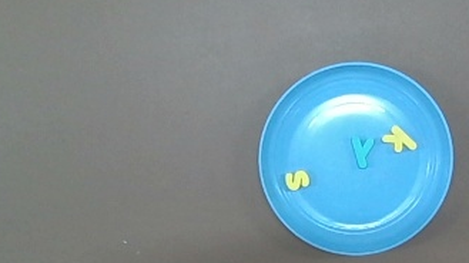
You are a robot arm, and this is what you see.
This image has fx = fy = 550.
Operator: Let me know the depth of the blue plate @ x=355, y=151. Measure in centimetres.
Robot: around 57.6 centimetres
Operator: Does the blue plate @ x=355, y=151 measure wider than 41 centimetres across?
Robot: no
